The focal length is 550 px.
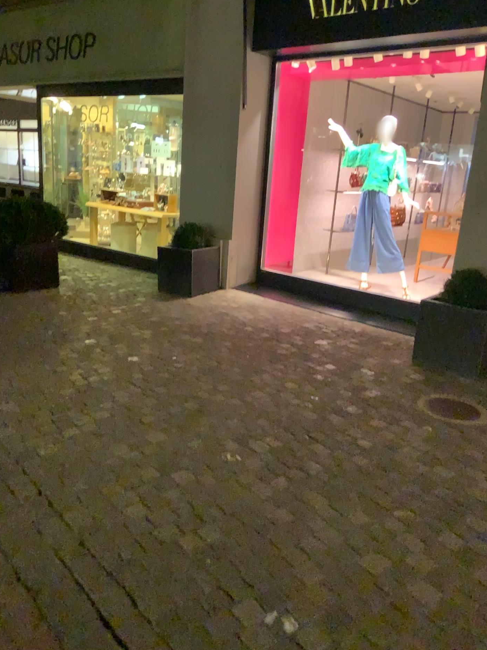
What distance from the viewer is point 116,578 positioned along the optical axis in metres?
1.93

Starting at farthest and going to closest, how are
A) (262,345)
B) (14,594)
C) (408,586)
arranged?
(262,345)
(408,586)
(14,594)

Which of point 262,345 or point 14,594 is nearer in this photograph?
point 14,594

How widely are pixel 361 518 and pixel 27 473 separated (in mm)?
1500

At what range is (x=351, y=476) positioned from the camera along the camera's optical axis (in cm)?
263

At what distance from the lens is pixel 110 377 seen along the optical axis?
3.67 m

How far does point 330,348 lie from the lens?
444 cm

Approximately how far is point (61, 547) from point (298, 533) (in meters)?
0.91

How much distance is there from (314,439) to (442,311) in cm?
174

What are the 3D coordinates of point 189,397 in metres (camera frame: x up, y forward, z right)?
(-0.45, 3.43, -0.34)

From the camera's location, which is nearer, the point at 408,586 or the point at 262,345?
the point at 408,586

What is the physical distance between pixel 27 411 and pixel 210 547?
5.05 ft

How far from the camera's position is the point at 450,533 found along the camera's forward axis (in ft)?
7.41

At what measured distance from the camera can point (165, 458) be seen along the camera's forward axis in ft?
8.93

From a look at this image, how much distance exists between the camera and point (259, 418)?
319cm

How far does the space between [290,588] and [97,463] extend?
115 centimetres

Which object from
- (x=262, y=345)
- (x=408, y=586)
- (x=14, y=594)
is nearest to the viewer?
(x=14, y=594)

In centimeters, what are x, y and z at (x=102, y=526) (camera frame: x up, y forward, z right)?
(-80, 219, -56)

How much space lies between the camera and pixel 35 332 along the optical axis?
443 centimetres

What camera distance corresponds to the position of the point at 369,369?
4028mm

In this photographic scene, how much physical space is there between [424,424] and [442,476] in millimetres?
577

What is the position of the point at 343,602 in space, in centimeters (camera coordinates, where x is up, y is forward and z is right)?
(-93, 187, 34)
